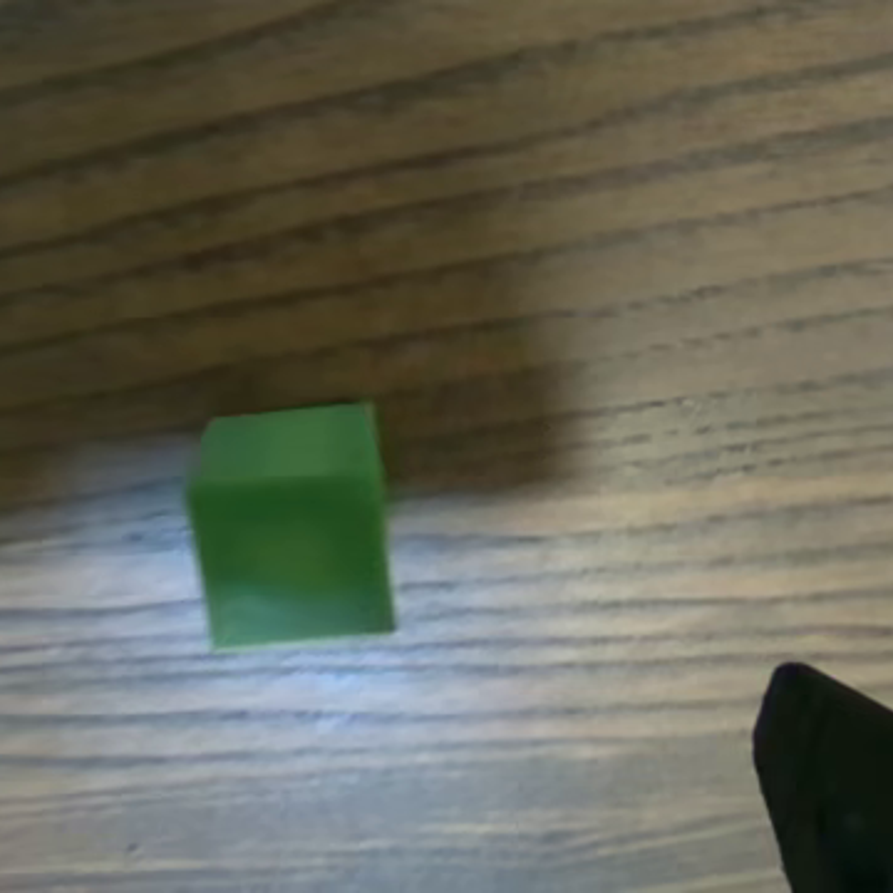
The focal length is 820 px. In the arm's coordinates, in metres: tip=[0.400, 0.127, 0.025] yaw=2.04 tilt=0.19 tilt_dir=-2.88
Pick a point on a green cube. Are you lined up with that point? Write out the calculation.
Green cube: at (288, 527)
Spot straight below the gripper: (355, 637)
Gap right in the picture ≈ -0.010 m
Gap up in the picture ≈ 0.016 m
Picture right, in the arm's axes = (cos(yaw), sin(yaw)) = (cos(2.04), sin(2.04)) = (-0.452, 0.892)
Picture up, in the arm's axes = (-sin(yaw), cos(yaw)) = (-0.892, -0.452)
Move = gap right * picture right + gap up * picture up = -0.010 * (-0.452, 0.892) + 0.016 * (-0.892, -0.452) = (-0.010, -0.016) m
Target = tip + move = (0.400, 0.127) + (-0.010, -0.016) = (0.390, 0.111) m
Length of the move = sqrt((-0.010)^2 + (-0.016)^2) = 0.019 m
Lined up (within 0.02 m)? 0.019 < 0.02, so yes
